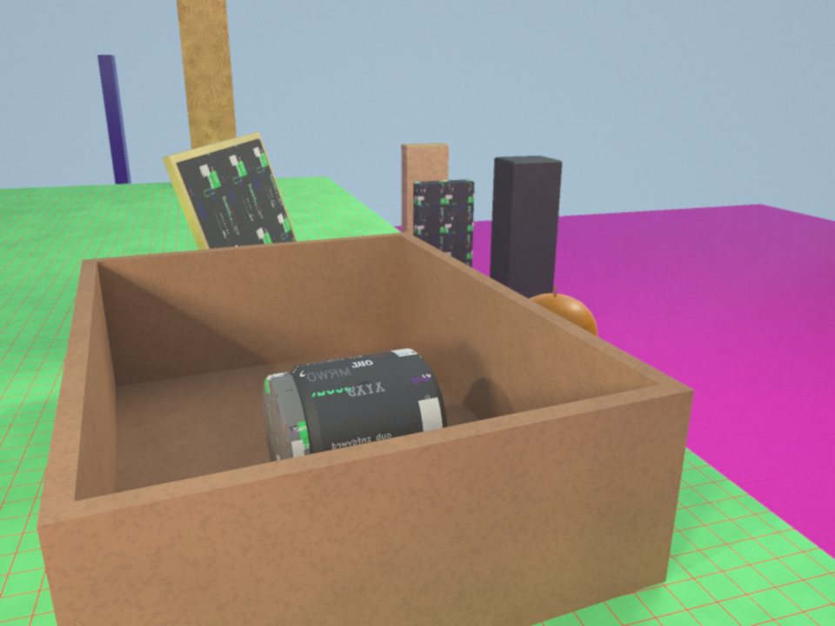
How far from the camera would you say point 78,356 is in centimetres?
39.4

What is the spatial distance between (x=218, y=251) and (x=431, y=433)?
0.382 meters

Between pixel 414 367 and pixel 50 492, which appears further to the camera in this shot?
pixel 414 367

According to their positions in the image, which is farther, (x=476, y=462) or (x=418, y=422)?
(x=418, y=422)

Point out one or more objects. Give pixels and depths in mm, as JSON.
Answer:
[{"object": "jar", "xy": [350, 402], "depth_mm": 420}]

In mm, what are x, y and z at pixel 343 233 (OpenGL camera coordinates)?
(-133, 143, -1243)

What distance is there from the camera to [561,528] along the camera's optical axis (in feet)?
1.143

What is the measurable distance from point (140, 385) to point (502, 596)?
0.415 m

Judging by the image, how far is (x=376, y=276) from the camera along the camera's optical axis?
693mm

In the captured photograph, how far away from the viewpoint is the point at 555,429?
1.071ft

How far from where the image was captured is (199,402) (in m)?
0.597

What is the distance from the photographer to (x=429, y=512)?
31.3 centimetres

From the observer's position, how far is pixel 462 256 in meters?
2.154

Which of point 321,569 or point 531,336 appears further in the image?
point 531,336

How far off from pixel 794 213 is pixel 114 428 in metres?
6.139

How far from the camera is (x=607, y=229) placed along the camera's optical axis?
500.8cm

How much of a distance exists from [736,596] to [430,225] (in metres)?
1.764

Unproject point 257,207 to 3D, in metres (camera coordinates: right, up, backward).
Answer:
(-0.212, 0.140, -0.915)
